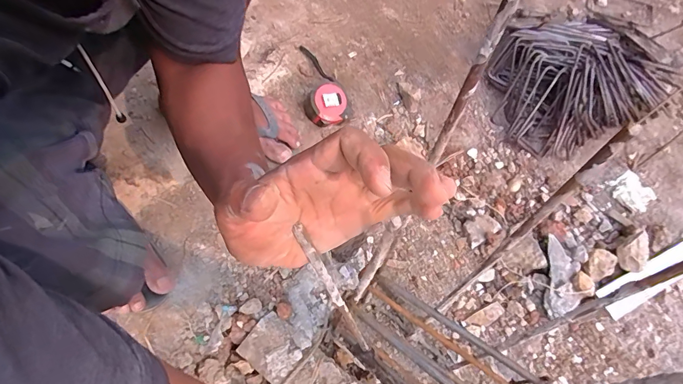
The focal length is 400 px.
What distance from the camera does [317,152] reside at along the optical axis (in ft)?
0.804

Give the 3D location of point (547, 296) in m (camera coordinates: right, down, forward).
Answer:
(0.318, 0.161, 0.616)

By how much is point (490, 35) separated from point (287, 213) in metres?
0.164

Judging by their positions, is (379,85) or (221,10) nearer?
(221,10)

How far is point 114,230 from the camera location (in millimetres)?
270

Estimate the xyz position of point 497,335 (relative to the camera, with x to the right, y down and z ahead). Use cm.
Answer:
(24.8, 22.8, 63.5)

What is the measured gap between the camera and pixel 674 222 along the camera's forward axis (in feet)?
2.243

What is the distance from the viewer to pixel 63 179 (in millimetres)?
244

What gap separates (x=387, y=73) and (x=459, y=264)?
1.261 feet

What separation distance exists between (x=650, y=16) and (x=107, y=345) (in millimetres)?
1150

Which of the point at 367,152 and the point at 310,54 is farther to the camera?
the point at 310,54

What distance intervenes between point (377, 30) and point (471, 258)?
49.1 centimetres

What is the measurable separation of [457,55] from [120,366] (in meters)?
0.785

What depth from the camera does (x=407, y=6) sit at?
0.860 meters

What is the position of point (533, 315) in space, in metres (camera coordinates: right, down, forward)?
(0.300, 0.194, 0.625)

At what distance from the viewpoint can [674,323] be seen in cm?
63.3

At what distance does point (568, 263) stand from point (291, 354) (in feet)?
1.467

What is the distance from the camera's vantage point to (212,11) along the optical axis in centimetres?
35.1

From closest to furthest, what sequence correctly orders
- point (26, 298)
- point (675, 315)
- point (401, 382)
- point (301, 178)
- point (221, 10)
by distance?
point (26, 298)
point (301, 178)
point (221, 10)
point (401, 382)
point (675, 315)

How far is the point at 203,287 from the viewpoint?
59.9 centimetres

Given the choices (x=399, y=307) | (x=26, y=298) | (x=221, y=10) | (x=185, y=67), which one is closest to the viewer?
(x=26, y=298)

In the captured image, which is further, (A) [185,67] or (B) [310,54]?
(B) [310,54]

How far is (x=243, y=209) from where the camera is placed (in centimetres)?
21.0
